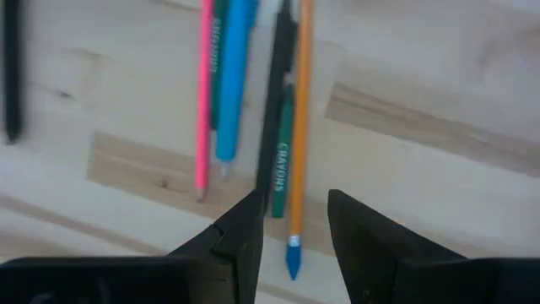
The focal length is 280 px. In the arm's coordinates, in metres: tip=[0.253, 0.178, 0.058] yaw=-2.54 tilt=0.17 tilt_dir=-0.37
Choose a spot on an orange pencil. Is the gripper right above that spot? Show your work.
Orange pencil: at (299, 127)
Spot straight below the gripper: (297, 160)
Offset right in the picture: about 0.000 m
Offset up in the picture: about 0.021 m
Picture right, in the arm's axes = (cos(yaw), sin(yaw)) = (cos(-2.54), sin(-2.54)) = (-0.824, -0.566)
Picture up, in the arm's axes = (-sin(yaw), cos(yaw)) = (0.566, -0.824)
Move = offset right * picture right + offset up * picture up = 0.000 * (-0.824, -0.566) + 0.021 * (0.566, -0.824) = (0.012, -0.017) m
Goal = tip + move = (0.253, 0.178) + (0.012, -0.017) = (0.265, 0.161) m
Distance to move = sqrt(0.012^2 + (-0.017)^2) = 0.021 m
Lined up (within 0.02 m)? 0.021 >= 0.02, so no
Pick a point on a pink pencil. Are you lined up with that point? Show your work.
Pink pencil: at (203, 89)
Spot straight below the gripper: (297, 160)
Offset right in the picture: about -0.061 m
Offset up in the picture: about 0.043 m
Picture right, in the arm's axes = (cos(yaw), sin(yaw)) = (cos(-2.54), sin(-2.54)) = (-0.824, -0.566)
Picture up, in the arm's axes = (-sin(yaw), cos(yaw)) = (0.566, -0.824)
Move = offset right * picture right + offset up * picture up = -0.061 * (-0.824, -0.566) + 0.043 * (0.566, -0.824) = (0.075, -0.001) m
Goal = tip + move = (0.253, 0.178) + (0.075, -0.001) = (0.328, 0.177) m
Distance to move = sqrt(0.075^2 + (-0.001)^2) = 0.075 m
Lined up (within 0.02 m)? 0.075 >= 0.02, so no
